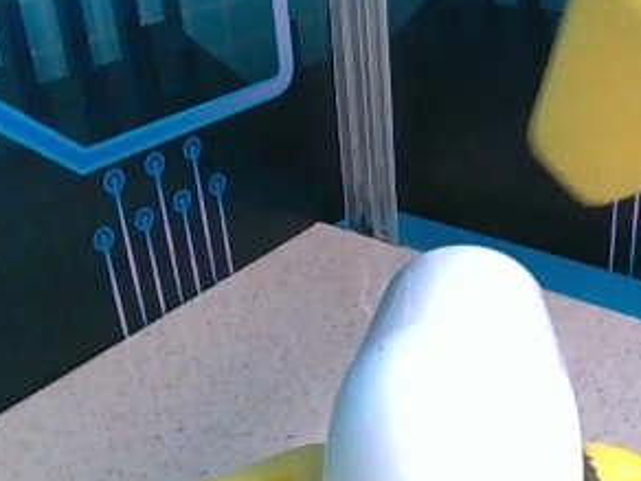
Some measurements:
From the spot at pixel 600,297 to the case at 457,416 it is 66.2 cm.
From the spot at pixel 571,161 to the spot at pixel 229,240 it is 64.6 cm.
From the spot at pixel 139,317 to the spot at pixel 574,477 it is 65.6 cm.
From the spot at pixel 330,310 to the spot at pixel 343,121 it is 20.8 cm.
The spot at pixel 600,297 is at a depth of 68.7 cm.
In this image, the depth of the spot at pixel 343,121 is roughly 81.7 cm.
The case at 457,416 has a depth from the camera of 6.3 cm.
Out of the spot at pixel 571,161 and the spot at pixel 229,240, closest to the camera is the spot at pixel 571,161.
